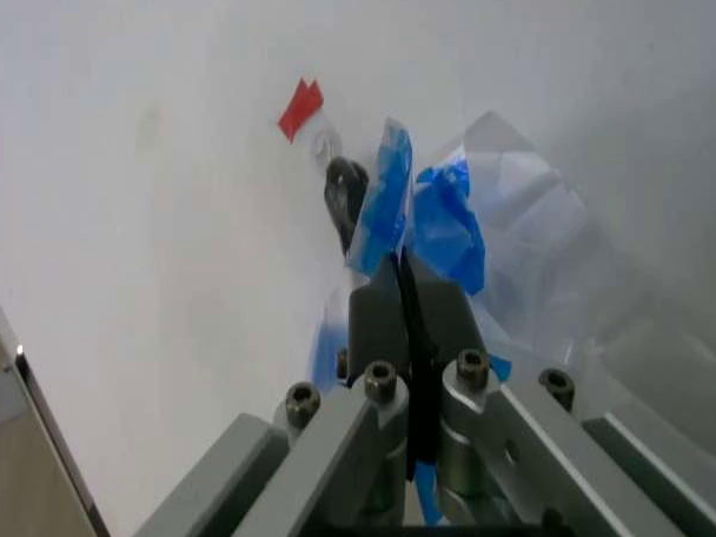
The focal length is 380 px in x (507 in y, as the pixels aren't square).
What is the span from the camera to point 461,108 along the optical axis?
342 millimetres

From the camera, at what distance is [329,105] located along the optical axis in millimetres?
403

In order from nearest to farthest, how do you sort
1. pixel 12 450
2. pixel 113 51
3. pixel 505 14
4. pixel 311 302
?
pixel 505 14 < pixel 311 302 < pixel 113 51 < pixel 12 450

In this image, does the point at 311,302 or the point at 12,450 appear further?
the point at 12,450

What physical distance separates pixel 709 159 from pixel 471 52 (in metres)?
0.183

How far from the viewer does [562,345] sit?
0.273 metres

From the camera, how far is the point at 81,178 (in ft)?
2.111

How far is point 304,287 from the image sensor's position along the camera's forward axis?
45.4 centimetres

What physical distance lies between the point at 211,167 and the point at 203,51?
0.107 metres

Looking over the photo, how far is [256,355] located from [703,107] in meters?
0.480

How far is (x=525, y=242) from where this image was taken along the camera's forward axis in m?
0.290

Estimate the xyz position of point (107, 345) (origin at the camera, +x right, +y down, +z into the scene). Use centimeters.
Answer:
(-44.9, 10.4, 67.9)

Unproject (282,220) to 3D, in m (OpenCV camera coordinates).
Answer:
(-0.091, -0.042, 0.455)

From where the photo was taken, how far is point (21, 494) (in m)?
1.693

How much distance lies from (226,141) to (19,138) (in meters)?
0.544

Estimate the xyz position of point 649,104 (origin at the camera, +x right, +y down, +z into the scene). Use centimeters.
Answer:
(21.4, -9.1, 28.0)

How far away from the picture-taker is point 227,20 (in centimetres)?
44.8

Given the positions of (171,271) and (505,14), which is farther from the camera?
(171,271)

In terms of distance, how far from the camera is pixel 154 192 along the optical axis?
557mm

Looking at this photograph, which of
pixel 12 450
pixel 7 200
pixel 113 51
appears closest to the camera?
pixel 113 51

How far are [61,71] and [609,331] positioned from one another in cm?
81.0

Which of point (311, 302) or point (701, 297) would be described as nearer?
point (701, 297)

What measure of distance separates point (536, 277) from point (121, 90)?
23.35 inches
